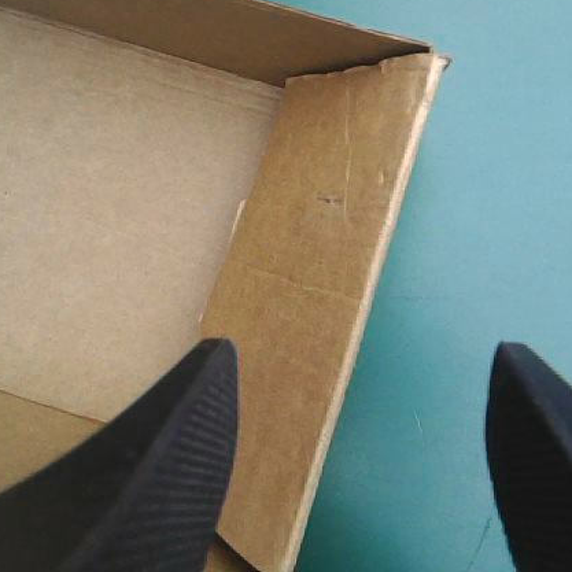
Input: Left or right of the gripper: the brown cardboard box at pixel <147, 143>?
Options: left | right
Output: left
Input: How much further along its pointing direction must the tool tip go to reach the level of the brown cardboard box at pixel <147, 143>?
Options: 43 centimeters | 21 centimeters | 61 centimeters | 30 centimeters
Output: 21 centimeters
